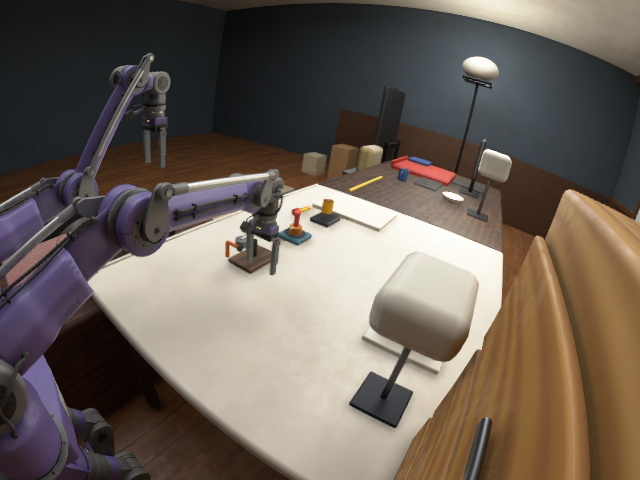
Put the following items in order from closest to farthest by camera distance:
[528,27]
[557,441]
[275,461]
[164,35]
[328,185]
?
1. [557,441]
2. [275,461]
3. [328,185]
4. [528,27]
5. [164,35]

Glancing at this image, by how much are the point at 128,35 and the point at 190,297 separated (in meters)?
6.208

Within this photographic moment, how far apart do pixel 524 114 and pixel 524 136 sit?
343mm

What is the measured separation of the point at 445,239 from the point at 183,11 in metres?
6.898

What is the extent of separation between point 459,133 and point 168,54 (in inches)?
230.61

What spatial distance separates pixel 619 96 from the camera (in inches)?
110.05

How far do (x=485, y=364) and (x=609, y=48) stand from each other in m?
4.916

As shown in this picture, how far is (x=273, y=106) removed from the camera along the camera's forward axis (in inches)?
239.39

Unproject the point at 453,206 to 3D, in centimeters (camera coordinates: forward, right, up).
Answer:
(209.2, 95.2, 23.9)

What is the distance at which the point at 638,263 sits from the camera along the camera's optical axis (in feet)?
0.390

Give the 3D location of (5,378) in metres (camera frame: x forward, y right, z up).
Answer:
(0.205, -0.364, -0.160)

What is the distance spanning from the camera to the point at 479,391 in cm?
29.3

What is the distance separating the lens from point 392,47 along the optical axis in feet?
14.705

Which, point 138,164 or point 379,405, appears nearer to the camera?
point 379,405

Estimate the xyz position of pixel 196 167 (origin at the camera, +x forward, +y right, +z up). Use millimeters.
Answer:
(4415, -1869, 1097)

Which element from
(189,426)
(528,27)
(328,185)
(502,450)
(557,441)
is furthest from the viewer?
(528,27)

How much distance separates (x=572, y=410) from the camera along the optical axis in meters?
0.106

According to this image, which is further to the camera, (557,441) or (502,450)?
(502,450)

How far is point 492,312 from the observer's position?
1.009 metres

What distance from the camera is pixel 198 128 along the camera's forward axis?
6820 millimetres

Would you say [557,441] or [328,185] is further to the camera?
[328,185]

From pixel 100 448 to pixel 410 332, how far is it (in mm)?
997

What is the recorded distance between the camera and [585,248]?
0.671ft
